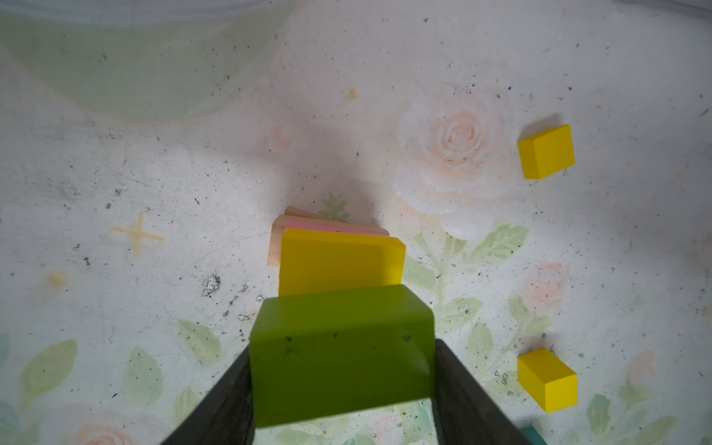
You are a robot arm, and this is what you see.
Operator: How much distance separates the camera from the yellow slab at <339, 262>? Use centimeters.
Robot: about 11.9 centimeters
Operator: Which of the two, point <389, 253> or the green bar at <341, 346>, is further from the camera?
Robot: point <389, 253>
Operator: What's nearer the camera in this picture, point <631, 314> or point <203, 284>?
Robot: point <203, 284>
